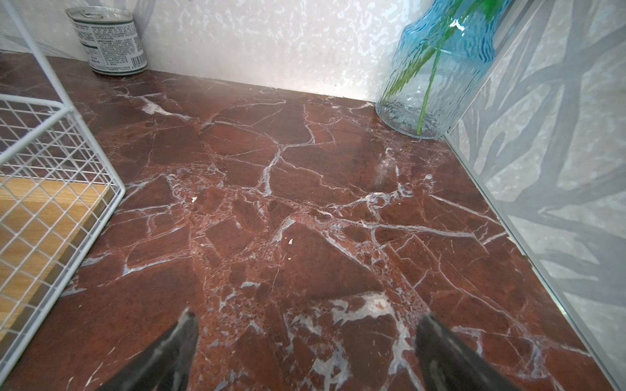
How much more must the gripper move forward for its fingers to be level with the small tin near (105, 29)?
11.4 inches
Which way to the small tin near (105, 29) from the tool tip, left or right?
left
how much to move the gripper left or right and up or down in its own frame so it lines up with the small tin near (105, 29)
10.6 inches left, 5.7 inches up
